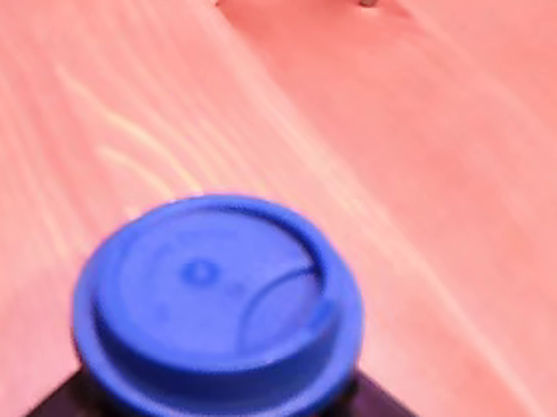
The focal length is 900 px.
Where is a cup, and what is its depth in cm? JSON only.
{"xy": [216, 312], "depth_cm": 10.0}
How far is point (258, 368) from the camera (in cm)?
9.3
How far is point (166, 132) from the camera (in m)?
0.20
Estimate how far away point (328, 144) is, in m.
0.20
